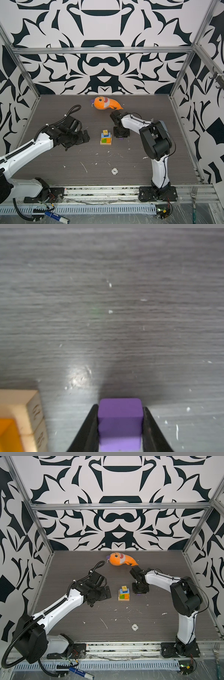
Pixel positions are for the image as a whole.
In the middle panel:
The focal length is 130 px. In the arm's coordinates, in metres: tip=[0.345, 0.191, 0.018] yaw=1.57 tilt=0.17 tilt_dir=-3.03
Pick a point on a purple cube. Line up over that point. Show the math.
Purple cube: at (120, 421)
Where the gripper would land: (123, 412)
Gap right in the picture: about -0.002 m
Gap up in the picture: about 0.008 m, ignoring height (the point only appears below the landing spot because of the viewpoint)
Picture right, in the arm's axes = (cos(yaw), sin(yaw)) = (cos(1.57), sin(1.57)) = (0.001, 1.000)
Picture up, in the arm's axes = (-sin(yaw), cos(yaw)) = (-1.000, 0.001)
Move = gap right * picture right + gap up * picture up = -0.002 * (0.001, 1.000) + 0.008 * (-1.000, 0.001) = (-0.008, -0.002) m
Goal = tip + move = (0.345, 0.191) + (-0.008, -0.002) = (0.337, 0.189) m
Distance to move = sqrt((-0.008)^2 + (-0.002)^2) = 0.008 m
Lined up before moving (within 0.02 m)? 0.008 < 0.02, so yes
